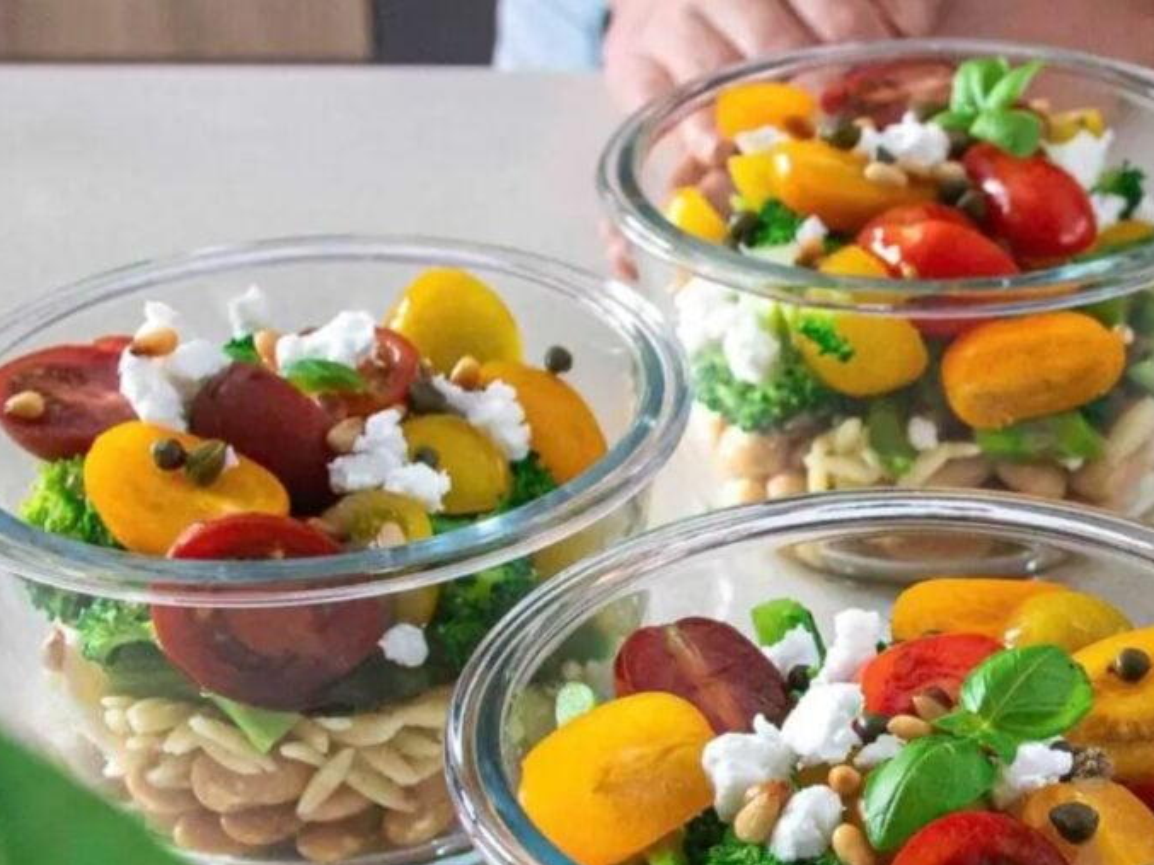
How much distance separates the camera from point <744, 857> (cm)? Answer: About 63.3cm.
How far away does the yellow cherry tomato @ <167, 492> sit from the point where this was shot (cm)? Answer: About 71.6cm.
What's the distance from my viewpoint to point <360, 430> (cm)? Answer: About 74.2cm.
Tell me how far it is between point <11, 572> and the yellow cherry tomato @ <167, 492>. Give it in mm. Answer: About 33mm.
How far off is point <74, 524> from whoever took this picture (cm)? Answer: About 72.2cm.
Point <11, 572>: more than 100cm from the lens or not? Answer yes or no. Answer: No.
